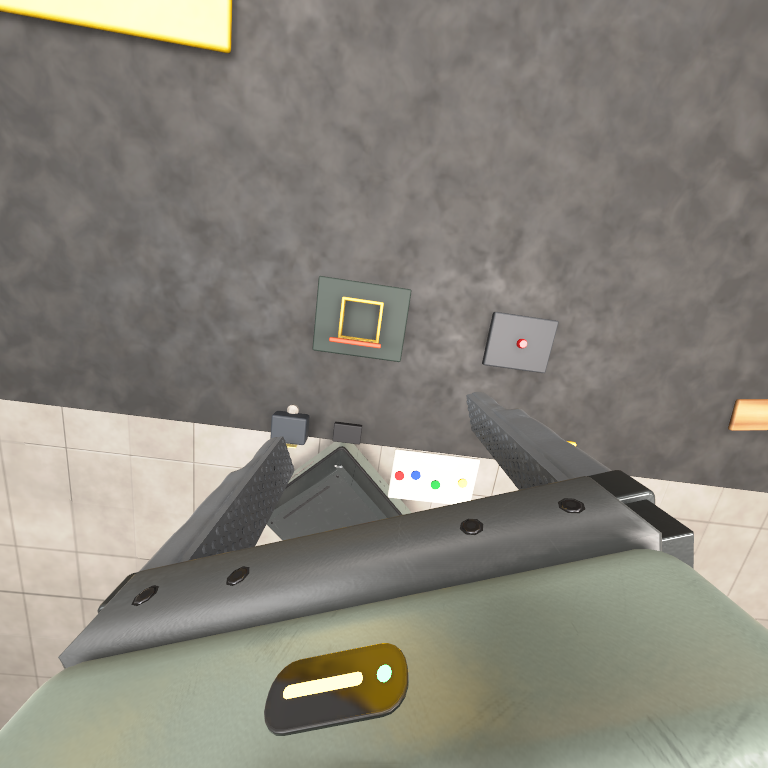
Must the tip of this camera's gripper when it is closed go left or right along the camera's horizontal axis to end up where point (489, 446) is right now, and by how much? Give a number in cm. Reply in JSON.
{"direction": "right", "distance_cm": 5.6}

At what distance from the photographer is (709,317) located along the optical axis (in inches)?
20.36

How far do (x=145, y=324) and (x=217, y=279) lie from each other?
14.5 cm

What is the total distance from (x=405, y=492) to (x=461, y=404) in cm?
19.7

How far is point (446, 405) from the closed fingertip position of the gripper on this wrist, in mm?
379

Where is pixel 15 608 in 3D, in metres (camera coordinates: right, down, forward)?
(-2.022, 1.232, 1.666)

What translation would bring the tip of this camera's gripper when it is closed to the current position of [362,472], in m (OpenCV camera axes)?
(-0.089, 0.352, 1.126)

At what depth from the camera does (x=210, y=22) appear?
0.402 metres

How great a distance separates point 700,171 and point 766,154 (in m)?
0.100

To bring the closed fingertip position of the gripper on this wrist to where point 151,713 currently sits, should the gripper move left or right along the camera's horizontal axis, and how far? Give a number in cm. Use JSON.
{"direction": "left", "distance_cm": 2.9}

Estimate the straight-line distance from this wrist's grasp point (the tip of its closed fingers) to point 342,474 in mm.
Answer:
1103

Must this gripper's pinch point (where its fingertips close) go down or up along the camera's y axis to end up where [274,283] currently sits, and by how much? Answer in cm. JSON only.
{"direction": "up", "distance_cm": 19.2}

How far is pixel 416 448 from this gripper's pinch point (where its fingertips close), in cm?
39.4

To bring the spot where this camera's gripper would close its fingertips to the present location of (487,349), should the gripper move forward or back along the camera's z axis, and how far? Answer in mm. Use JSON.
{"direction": "forward", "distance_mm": 327}

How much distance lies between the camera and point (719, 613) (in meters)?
0.038

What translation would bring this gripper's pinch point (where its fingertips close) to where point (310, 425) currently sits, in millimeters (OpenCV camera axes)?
(-129, 45, 364)

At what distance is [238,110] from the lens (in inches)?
17.13

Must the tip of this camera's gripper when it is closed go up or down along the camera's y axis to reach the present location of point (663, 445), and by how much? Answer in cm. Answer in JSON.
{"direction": "down", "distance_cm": 8.6}

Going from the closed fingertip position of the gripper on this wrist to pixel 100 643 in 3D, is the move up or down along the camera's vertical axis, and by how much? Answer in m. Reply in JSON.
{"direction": "down", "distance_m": 0.018}

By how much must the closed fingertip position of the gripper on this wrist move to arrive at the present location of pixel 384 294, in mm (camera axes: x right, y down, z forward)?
(4, -174, 305)
